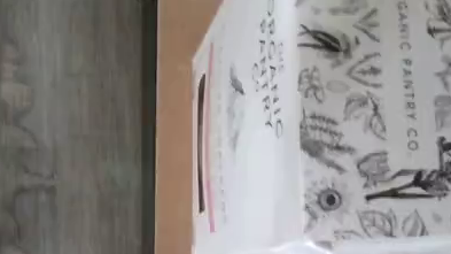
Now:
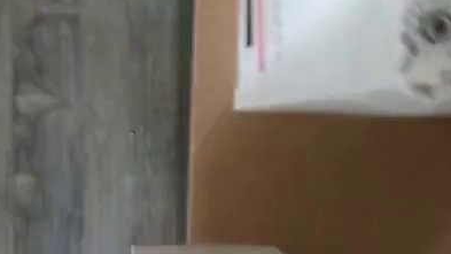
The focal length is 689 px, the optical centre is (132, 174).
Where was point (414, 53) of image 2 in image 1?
[315, 218]
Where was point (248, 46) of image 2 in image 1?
[201, 211]
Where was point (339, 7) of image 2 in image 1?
[264, 184]
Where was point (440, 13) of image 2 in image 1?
[329, 190]
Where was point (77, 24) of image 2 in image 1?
[54, 194]
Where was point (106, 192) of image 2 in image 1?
out of view
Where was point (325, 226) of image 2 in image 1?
out of view
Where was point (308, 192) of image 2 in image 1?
out of view
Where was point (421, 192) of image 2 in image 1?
out of view
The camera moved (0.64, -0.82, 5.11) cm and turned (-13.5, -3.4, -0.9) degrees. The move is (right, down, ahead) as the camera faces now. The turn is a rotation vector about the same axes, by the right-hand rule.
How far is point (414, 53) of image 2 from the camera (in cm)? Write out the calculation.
Same point in image 1: (315, 218)
Lens distortion: small
With the camera's turn undone = (315, 218) rotated by (13.5, 3.4, 0.9) degrees = (363, 57)
Shift in x = 363 − 414 = -51 px
Pixels from centre = 363 − 132 = 231 px
Depth = (focal length × move right − pixels from centre × move ahead) / shift = (689 × 0.64 − 231 × 5.11) / (-51) = (440.96 − 1180.41) / (-51) = -739.45 / (-51) = 14.5 cm
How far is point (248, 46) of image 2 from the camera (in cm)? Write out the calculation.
Same point in image 1: (201, 211)
Lens distortion: small
With the camera's turn undone = (201, 211) rotated by (13.5, 3.4, 0.9) degrees = (245, 48)
Shift in x = 245 − 248 = -3 px, too small to triangulate
Depth ≈ 28.9 cm
